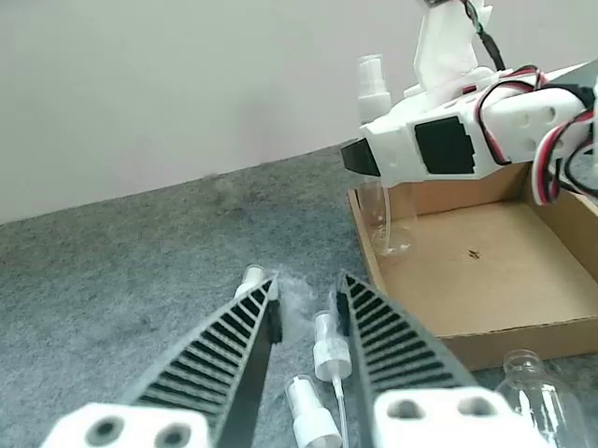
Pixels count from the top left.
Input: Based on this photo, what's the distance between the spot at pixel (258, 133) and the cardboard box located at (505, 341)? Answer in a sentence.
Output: The distance of the spot at pixel (258, 133) from the cardboard box located at (505, 341) is about 0.319 meters.
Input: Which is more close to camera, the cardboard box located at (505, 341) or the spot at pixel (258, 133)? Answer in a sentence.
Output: From the camera's viewpoint, the closer of the cardboard box located at (505, 341) and the spot at pixel (258, 133) is the cardboard box located at (505, 341).
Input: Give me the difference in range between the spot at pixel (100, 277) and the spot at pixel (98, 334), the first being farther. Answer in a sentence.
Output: The additional distance from the camera to the spot at pixel (100, 277), beyond the spot at pixel (98, 334), is 0.050 meters.
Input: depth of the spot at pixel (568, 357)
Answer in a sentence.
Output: Along the camera's viewing axis, the spot at pixel (568, 357) is 0.246 meters out.
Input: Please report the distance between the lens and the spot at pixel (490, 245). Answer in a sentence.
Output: The distance between the lens and the spot at pixel (490, 245) is 0.324 meters.
